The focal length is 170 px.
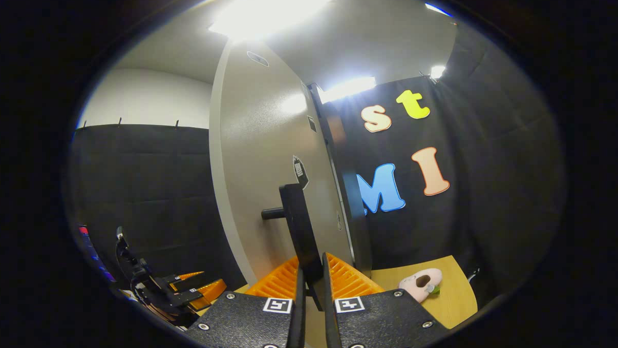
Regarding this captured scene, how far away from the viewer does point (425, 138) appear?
0.800 metres

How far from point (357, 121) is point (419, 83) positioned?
0.626 m

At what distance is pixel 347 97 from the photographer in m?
1.128

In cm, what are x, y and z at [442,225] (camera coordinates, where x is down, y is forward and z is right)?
(32.0, 66.2, 75.6)

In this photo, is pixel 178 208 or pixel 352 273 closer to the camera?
pixel 352 273

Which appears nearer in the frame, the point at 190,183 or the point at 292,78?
the point at 292,78

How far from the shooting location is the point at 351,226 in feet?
1.290

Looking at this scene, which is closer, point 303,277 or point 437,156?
point 303,277

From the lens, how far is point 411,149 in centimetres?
84.0

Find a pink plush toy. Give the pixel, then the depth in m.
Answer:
[421, 283], 0.352 m

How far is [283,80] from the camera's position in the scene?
0.273 metres

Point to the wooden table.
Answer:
(455, 300)

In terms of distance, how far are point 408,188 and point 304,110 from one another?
0.784 m

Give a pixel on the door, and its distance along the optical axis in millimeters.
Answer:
(261, 161), 152 millimeters

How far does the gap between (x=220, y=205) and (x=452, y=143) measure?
111.6cm

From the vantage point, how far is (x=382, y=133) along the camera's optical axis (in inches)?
37.63

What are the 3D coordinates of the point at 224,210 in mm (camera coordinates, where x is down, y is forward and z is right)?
(29, 104, -61)

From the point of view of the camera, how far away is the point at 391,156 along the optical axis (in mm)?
903

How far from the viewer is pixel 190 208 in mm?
898

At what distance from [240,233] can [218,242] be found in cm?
119.5
